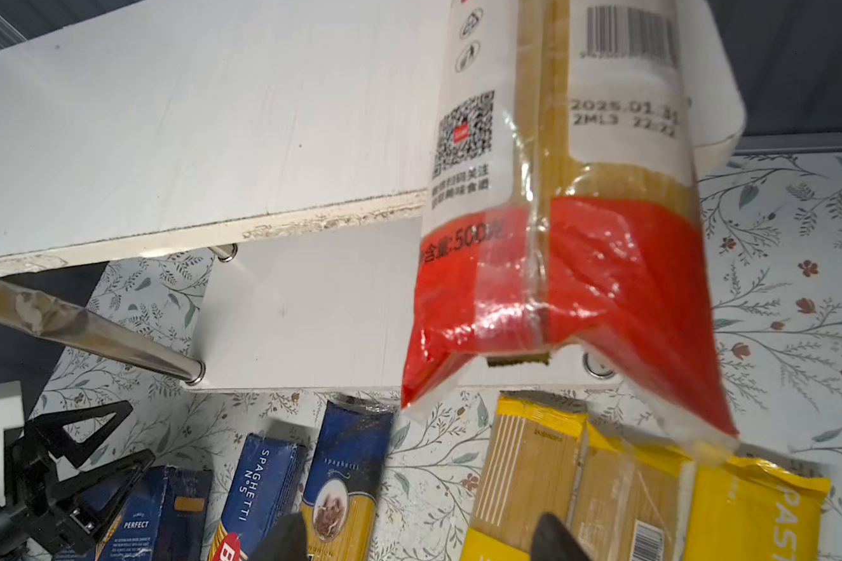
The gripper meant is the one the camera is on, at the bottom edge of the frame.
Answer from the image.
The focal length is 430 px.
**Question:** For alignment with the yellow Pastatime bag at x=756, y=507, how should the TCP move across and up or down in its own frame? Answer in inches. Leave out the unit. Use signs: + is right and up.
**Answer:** +10.9, -8.3

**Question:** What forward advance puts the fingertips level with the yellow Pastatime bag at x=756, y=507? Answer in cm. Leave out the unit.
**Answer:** 17.0

